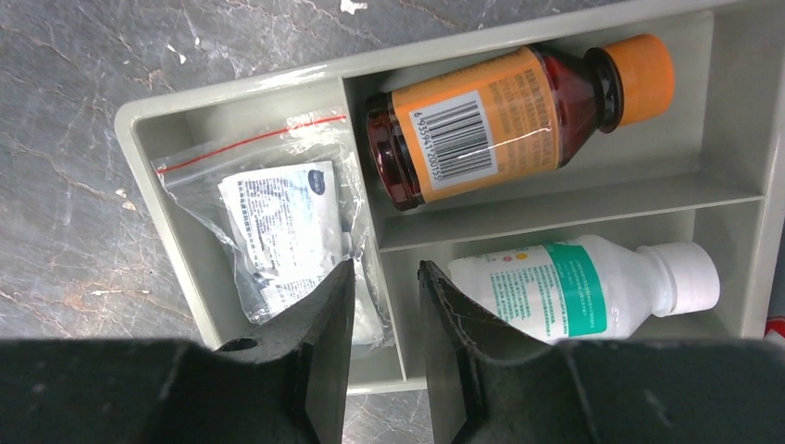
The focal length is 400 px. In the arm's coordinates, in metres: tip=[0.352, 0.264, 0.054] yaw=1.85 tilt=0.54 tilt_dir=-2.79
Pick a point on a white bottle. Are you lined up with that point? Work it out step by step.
White bottle: pixel (581, 289)
Spot straight below the gripper: (387, 256)
Gap right in the image ~ 0.073 m
Gap up in the image ~ -0.007 m
Image right, in the arm's axes = (cos(yaw), sin(yaw)) = (cos(1.85), sin(1.85)) = (-0.276, 0.961)
Image up, in the arm's axes = (-sin(yaw), cos(yaw)) = (-0.961, -0.276)
Move = gap right * image right + gap up * image up = 0.073 * (-0.276, 0.961) + (-0.007) * (-0.961, -0.276) = (-0.013, 0.072) m
Target = tip + move = (0.352, 0.264) + (-0.013, 0.072) = (0.339, 0.336) m
Distance to move = sqrt((-0.013)**2 + 0.072**2) = 0.073 m
Lined up (within 0.02 m)? 0.073 >= 0.02, so no
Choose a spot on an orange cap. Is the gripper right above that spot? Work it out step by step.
Orange cap: pixel (639, 55)
Spot straight below the gripper: (387, 256)
Gap right in the image ~ 0.080 m
Gap up in the image ~ 0.074 m
Image right, in the arm's axes = (cos(yaw), sin(yaw)) = (cos(1.85), sin(1.85)) = (-0.276, 0.961)
Image up, in the arm's axes = (-sin(yaw), cos(yaw)) = (-0.961, -0.276)
Move = gap right * image right + gap up * image up = 0.080 * (-0.276, 0.961) + 0.074 * (-0.961, -0.276) = (-0.093, 0.056) m
Target = tip + move = (0.352, 0.264) + (-0.093, 0.056) = (0.259, 0.320) m
Distance to move = sqrt((-0.093)**2 + 0.056**2) = 0.109 m
Lined up (within 0.02 m)? 0.109 >= 0.02, so no
